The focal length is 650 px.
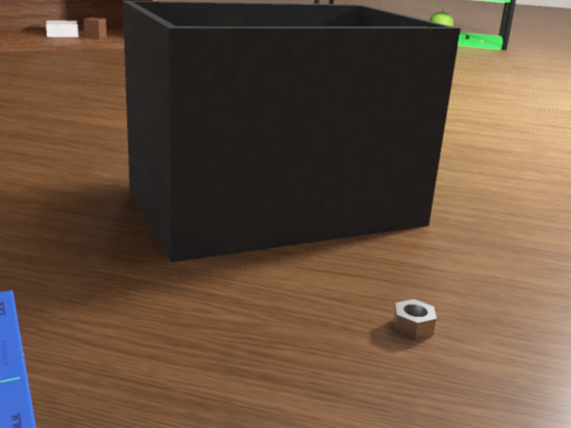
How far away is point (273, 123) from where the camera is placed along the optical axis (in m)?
0.615

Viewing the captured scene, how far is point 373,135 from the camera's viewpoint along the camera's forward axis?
667mm

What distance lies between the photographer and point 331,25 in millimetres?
810

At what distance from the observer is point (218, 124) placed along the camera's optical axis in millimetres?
594

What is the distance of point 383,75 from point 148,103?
0.768ft

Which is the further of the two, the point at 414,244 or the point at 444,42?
the point at 414,244

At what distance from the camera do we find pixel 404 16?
0.731 meters

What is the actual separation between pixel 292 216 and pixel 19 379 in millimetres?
452

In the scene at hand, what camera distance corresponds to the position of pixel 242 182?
2.055ft

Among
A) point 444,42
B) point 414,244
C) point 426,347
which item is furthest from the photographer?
point 414,244

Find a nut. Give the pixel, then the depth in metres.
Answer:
(414, 319), 0.529 metres

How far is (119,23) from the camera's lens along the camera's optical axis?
1.887 m

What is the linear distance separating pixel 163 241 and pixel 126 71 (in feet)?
0.690

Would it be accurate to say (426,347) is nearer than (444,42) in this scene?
Yes

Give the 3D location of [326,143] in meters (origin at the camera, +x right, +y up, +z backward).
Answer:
(0.041, 0.070, -0.648)

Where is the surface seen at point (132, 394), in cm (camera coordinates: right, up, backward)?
(-10.6, -12.5, -45.1)

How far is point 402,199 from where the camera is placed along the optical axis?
28.15 inches

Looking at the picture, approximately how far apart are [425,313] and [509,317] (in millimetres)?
84
